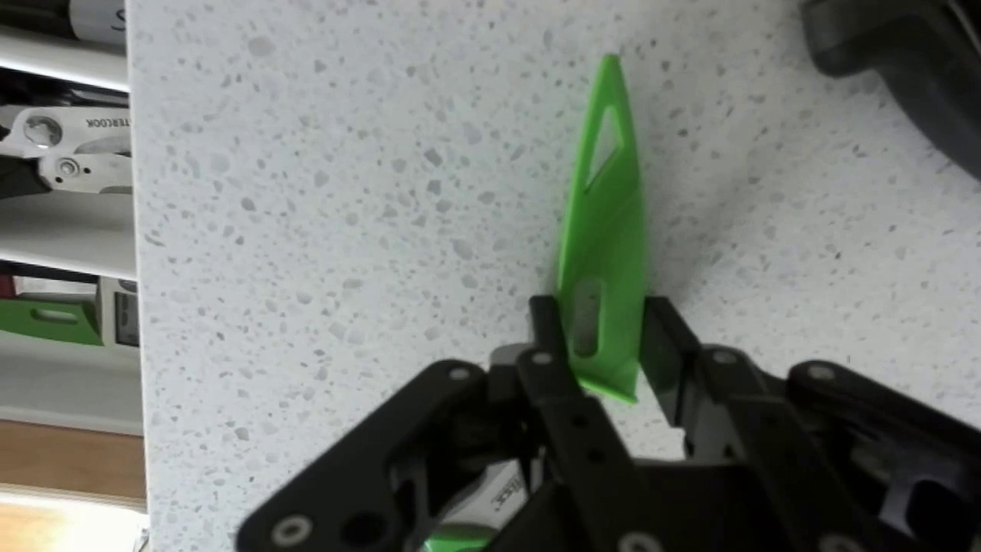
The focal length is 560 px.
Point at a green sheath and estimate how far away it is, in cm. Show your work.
Position in the image: (618, 231)
Endpoints: (563, 224), (646, 231)
Size in the image = √((646 − 563)² + (231 − 224)²) = 83 px
Real size ≈ 2.4 cm
Depth = focal length × real size ÷ size in the image = 560 × 2.4 ÷ 83 = 16.2 cm
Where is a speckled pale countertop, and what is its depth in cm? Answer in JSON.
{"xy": [345, 231], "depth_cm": 15.9}
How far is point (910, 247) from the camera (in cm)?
17.1
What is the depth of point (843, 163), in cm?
15.9
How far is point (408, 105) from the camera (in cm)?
14.7
